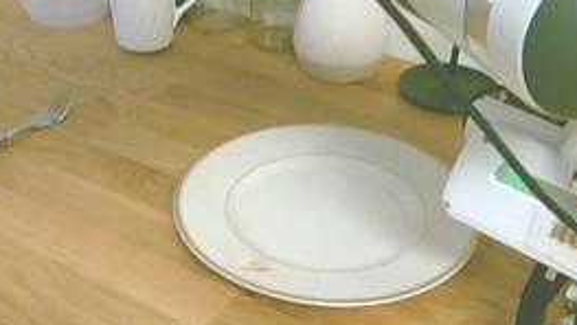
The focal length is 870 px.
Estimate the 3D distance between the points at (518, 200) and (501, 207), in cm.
1.3
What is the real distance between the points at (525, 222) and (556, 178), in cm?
3.6
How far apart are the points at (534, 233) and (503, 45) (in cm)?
18.2
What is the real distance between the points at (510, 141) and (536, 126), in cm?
1.8
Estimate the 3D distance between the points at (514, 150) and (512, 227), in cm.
5.1
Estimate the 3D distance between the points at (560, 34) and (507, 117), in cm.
16.9
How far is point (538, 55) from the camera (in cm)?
36.8
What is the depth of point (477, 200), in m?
0.548
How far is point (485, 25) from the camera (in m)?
0.391
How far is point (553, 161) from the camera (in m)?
0.504
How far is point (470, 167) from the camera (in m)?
0.542
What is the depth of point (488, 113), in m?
0.535
